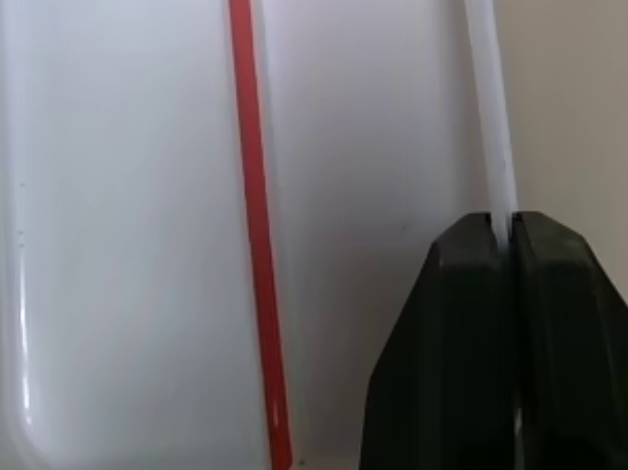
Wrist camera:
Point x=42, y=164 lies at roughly one hundred thirty-four millimetres from the camera.
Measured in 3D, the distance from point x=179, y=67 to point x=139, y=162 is sixteen millimetres.
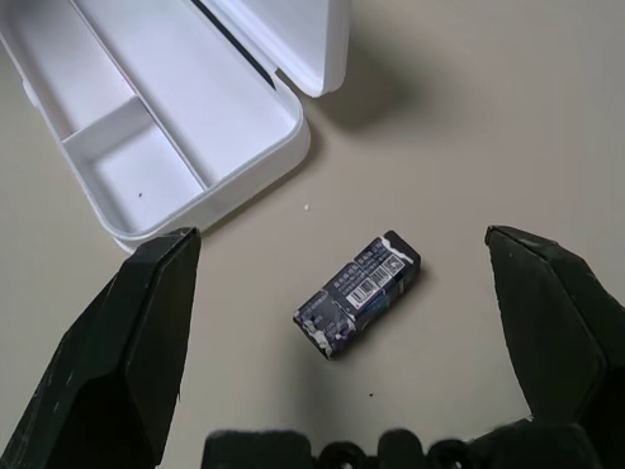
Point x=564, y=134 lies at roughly one hundred eighty millimetres from the camera.
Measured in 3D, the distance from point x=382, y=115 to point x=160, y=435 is one hundred forty-six millimetres.
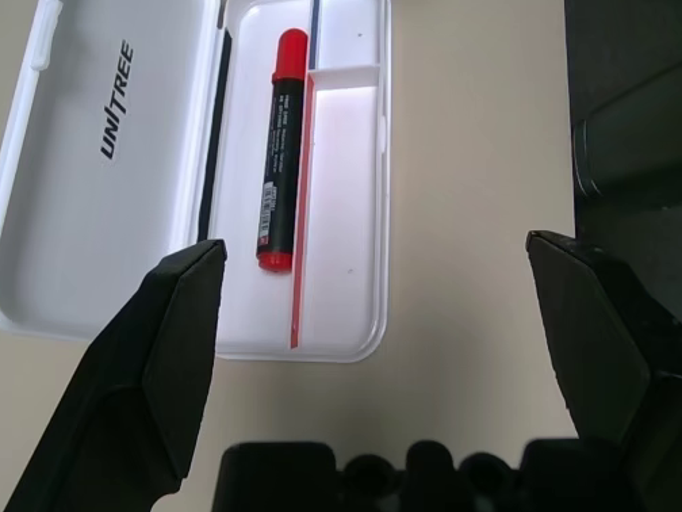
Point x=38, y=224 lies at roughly one hundred seventy-nine millimetres from the camera.
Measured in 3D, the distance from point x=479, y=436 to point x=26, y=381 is two hundred five millimetres.
